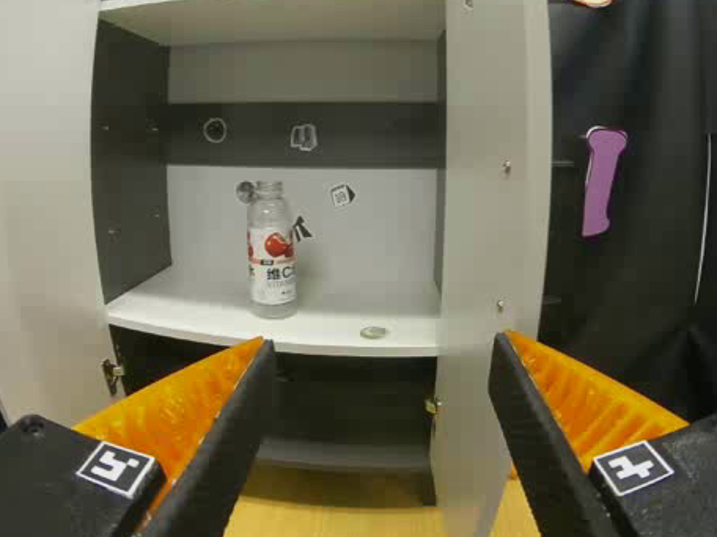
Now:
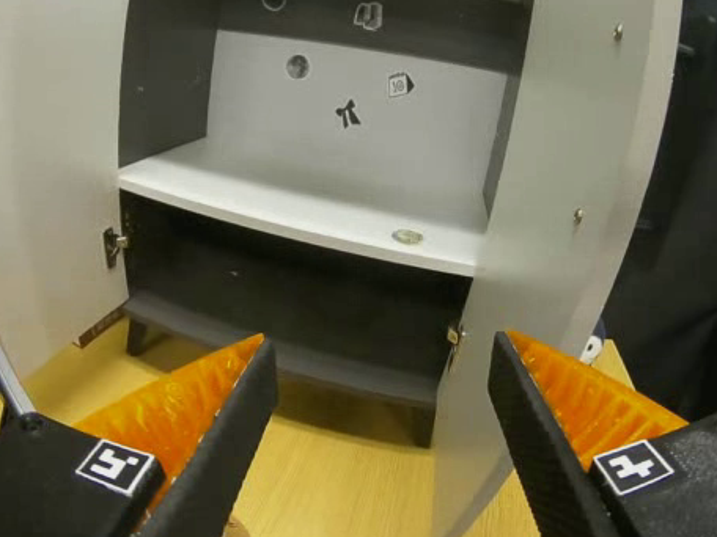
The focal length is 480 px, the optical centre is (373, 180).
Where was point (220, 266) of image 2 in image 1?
hidden
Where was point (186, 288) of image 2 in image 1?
hidden
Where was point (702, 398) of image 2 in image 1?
[694, 402]
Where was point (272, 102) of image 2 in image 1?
[228, 227]
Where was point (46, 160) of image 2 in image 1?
[49, 305]
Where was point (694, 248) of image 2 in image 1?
[643, 279]
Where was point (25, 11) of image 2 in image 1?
[6, 167]
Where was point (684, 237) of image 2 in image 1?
[631, 272]
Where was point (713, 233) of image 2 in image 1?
[657, 260]
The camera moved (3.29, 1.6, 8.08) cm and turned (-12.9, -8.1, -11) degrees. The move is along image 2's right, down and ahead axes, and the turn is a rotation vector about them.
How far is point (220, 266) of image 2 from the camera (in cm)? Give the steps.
In image 1: hidden, so can't triangulate
Estimated depth ≈ 73.6 cm
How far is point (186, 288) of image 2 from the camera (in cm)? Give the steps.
In image 1: hidden, so can't triangulate
Estimated depth ≈ 66.0 cm
